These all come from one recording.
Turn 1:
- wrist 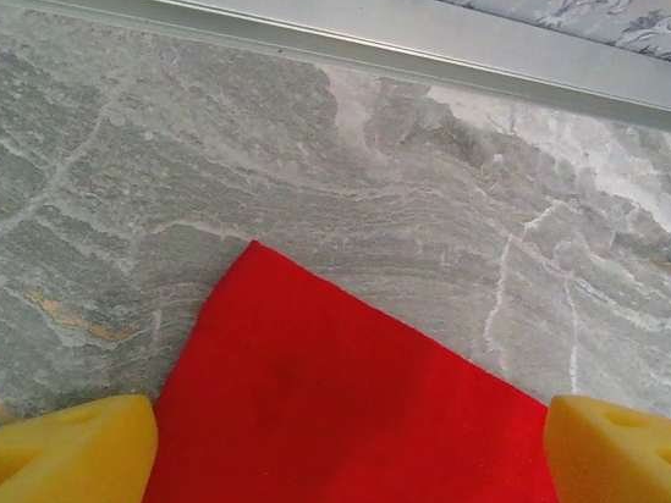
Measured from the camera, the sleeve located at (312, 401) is 4.2 in away.
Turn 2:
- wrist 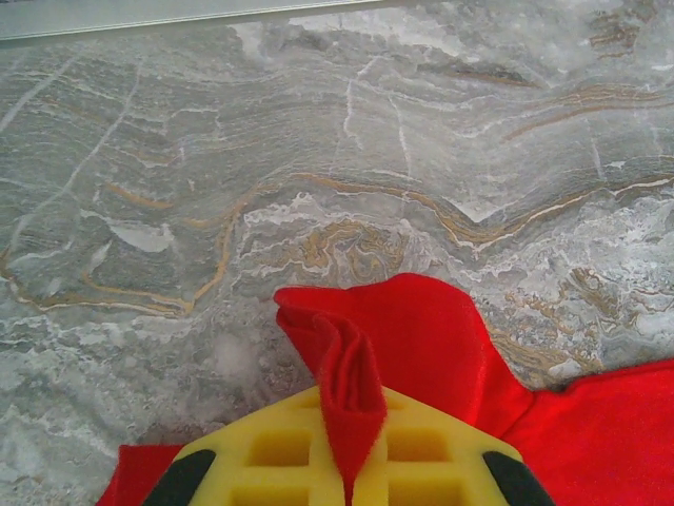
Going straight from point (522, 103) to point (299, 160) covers 4.9 in.
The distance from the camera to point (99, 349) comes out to 7.0 in.
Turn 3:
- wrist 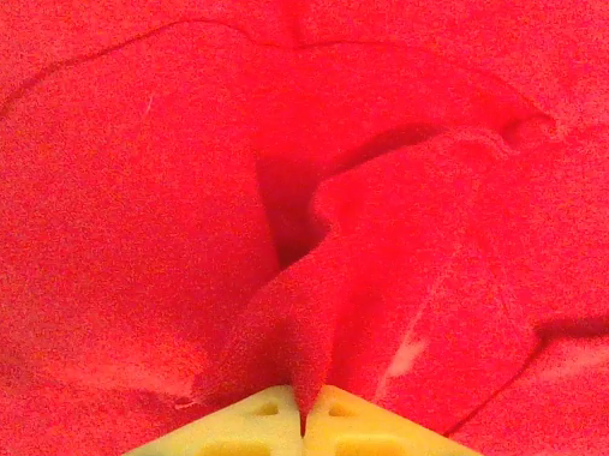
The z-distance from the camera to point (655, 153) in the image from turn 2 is 8.9 in.
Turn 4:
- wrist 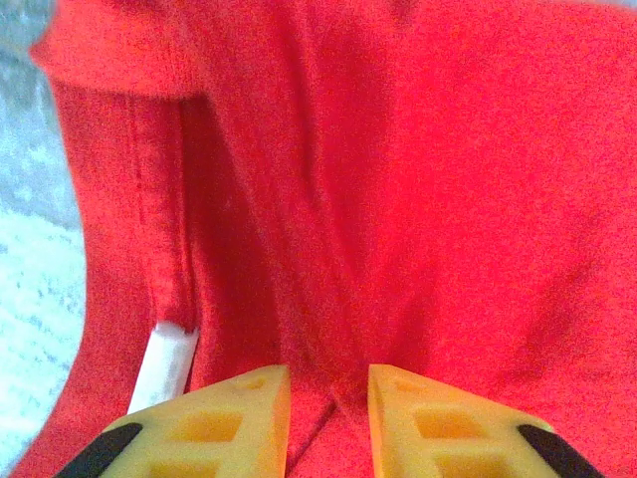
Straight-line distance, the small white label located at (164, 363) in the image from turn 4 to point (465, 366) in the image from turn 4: 2.9 in.
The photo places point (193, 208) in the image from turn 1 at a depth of 4.2 in.
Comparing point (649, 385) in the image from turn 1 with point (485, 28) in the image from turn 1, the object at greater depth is point (485, 28) in the image from turn 1.
